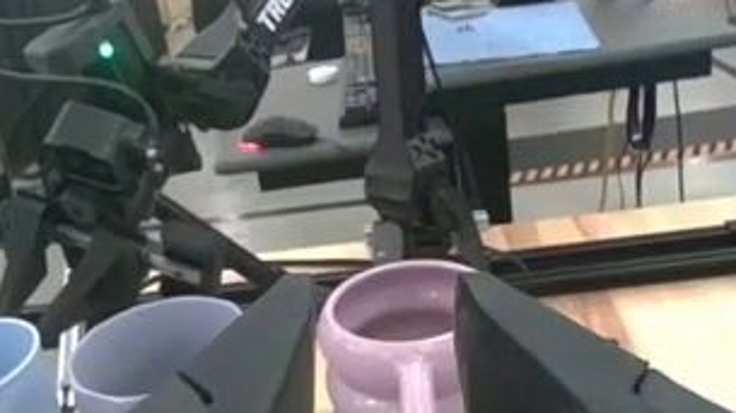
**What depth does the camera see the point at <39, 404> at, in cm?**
approx. 39.5 centimetres

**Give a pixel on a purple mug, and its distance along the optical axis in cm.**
<394, 392>, 33.2 centimetres

